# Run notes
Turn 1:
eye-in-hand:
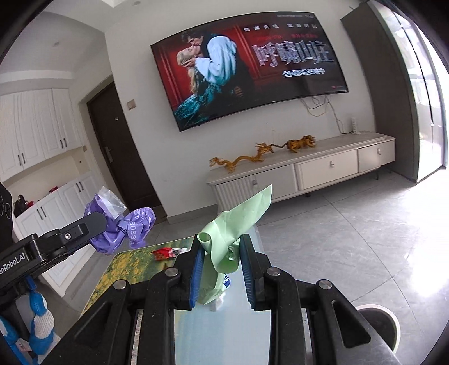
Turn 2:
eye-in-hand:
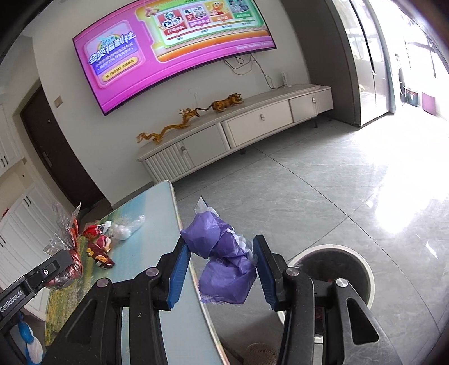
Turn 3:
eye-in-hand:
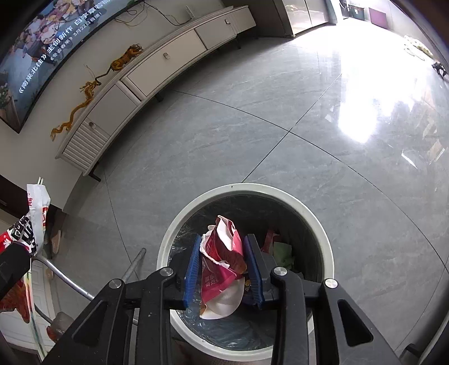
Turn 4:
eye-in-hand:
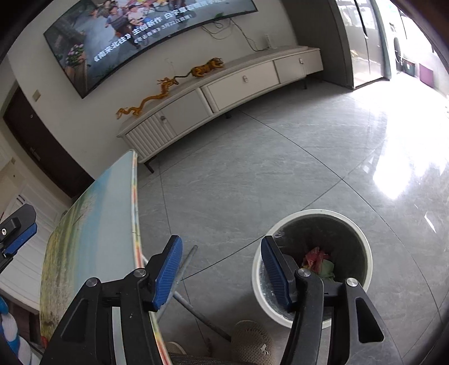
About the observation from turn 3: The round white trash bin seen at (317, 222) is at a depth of 0.2 m.
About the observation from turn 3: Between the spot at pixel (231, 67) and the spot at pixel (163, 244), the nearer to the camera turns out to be the spot at pixel (163, 244).
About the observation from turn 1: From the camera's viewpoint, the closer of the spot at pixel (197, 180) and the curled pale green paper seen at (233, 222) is the curled pale green paper seen at (233, 222).
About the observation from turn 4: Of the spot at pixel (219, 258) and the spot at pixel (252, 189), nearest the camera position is the spot at pixel (219, 258).
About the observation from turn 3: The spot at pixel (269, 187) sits 0.2 m from the camera.
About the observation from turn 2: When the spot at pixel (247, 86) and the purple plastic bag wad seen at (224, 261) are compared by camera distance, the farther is the spot at pixel (247, 86).
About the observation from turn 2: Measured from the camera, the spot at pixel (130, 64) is 0.9 m away.
